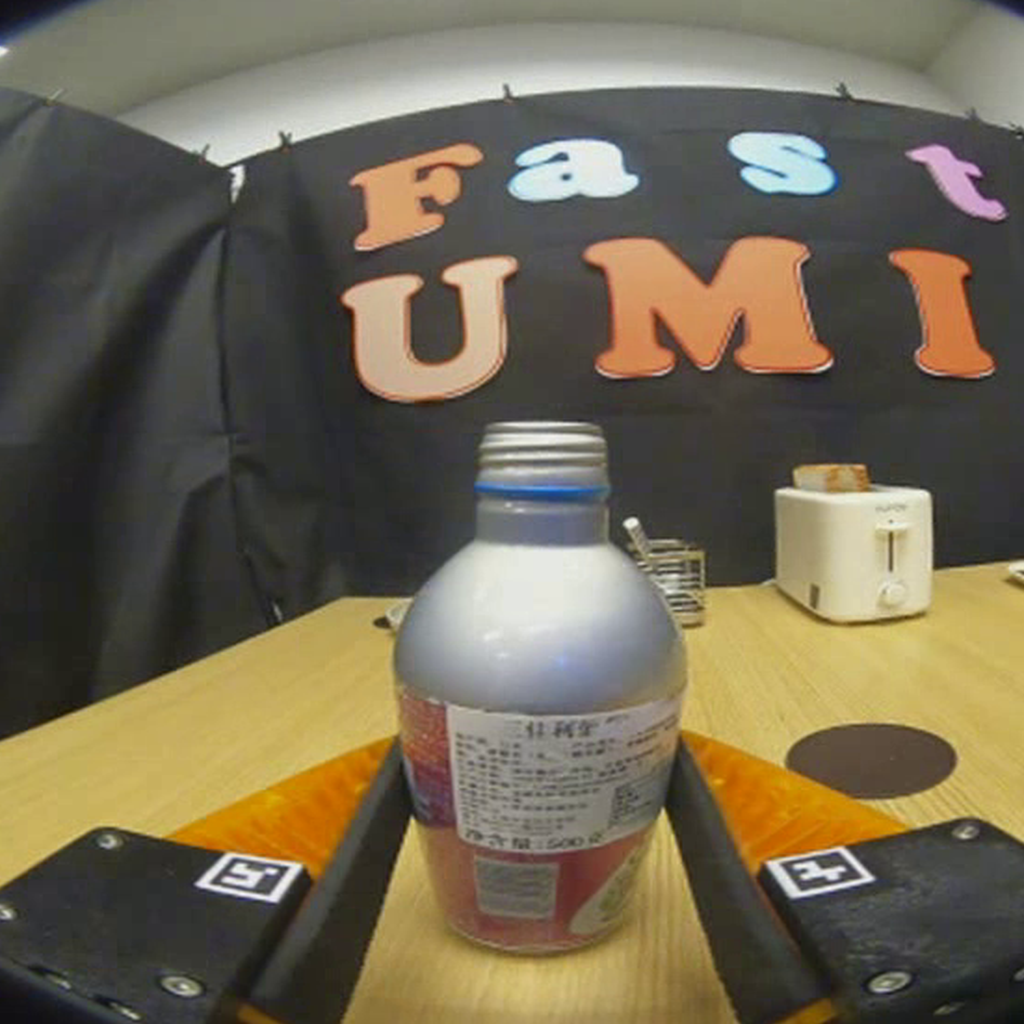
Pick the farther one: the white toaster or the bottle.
The white toaster.

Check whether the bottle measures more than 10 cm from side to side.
Nope.

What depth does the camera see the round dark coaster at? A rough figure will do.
Roughly 25 cm.

